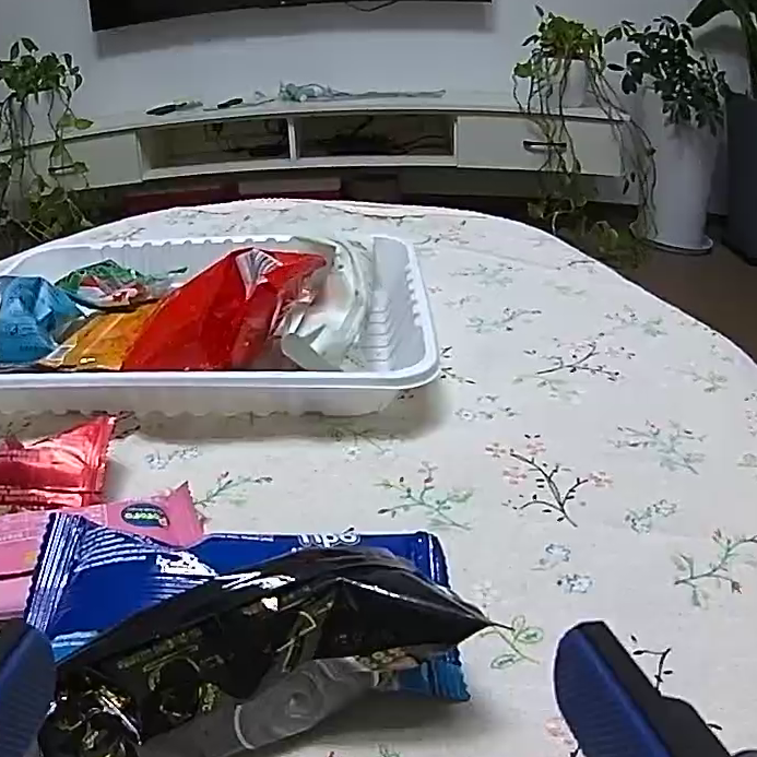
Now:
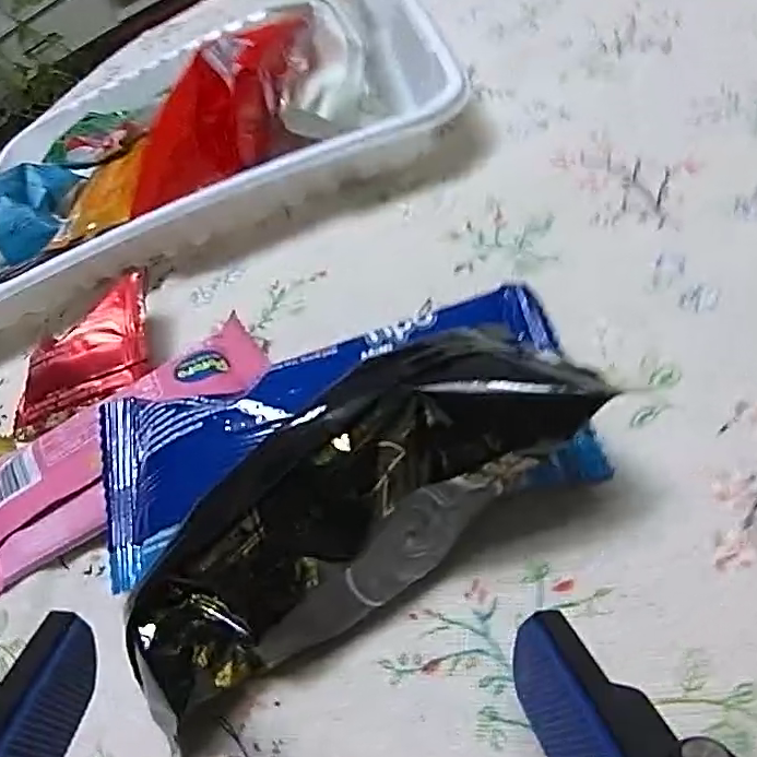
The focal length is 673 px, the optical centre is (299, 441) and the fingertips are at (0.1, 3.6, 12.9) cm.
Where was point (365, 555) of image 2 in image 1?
[256, 700]
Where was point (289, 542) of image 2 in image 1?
[196, 670]
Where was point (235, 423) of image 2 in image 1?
[171, 566]
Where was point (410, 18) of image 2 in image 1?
[410, 289]
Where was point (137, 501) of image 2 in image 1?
[59, 603]
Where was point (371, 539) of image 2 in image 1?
[265, 688]
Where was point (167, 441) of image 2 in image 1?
[107, 562]
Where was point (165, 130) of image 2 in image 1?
[177, 308]
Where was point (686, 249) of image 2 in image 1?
[575, 543]
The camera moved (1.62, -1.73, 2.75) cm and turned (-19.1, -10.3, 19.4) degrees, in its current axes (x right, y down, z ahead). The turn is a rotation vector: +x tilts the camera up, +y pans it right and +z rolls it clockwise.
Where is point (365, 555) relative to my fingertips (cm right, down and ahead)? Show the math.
Match in image 1: (256, 700)
Lens distortion: too large to triangulate
Estimated depth ≈ 13.3 cm
Right of the camera = (x − centre x) × depth / focal length = (365 − 299) × 13.3 / 673 = 1.3 cm
Down from the camera = (y − centre y) × depth / focal length = (555 − 441) × 13.3 / 673 = 2.3 cm
From the fingertips = (right, down, depth) − fingertips = (1.3, 2.3, 13.3) − (0.1, 3.6, 12.9) = (1.2, -1.3, 0.4) cm
Between the fingers? maybe
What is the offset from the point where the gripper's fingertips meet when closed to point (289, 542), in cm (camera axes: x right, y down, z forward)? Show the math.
Match in image 1: (196, 670)
Lens distortion: too large to triangulate
Estimated depth ≈ 13.2 cm
Right of the camera = (x − centre x) × depth / focal length = (289 − 299) × 13.2 / 673 = -0.2 cm
Down from the camera = (y − centre y) × depth / focal length = (542 − 441) × 13.2 / 673 = 2.0 cm
From the fingertips = (right, down, depth) − fingertips = (-0.2, 2.0, 13.2) − (0.1, 3.6, 12.9) = (-0.3, -1.6, 0.3) cm
Between the fingers? maybe
